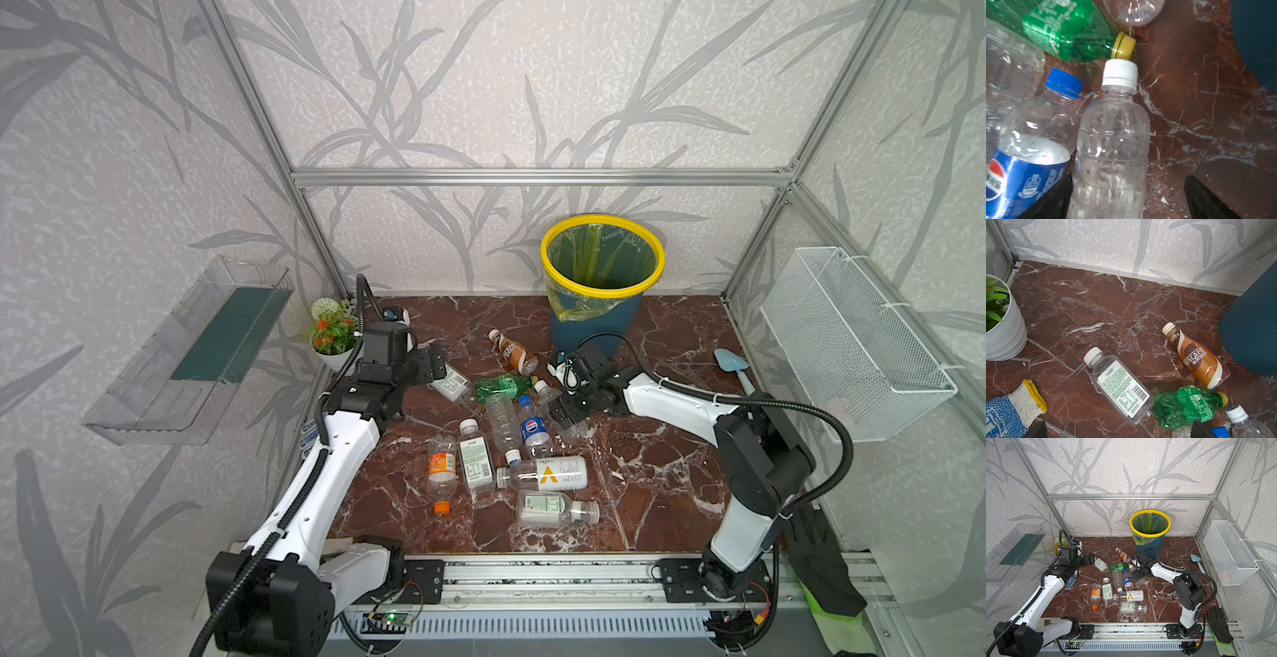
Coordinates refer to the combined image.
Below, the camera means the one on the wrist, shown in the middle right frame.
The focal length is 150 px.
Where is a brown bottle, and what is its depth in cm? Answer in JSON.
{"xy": [1197, 360], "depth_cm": 32.1}
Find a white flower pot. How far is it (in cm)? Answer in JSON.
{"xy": [998, 336], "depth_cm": 23.8}
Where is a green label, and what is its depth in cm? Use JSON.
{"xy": [1119, 387], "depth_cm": 28.7}
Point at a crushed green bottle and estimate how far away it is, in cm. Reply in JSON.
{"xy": [1188, 406], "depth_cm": 29.2}
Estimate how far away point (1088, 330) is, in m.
0.374
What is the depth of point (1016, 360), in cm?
32.2
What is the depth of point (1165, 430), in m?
0.304
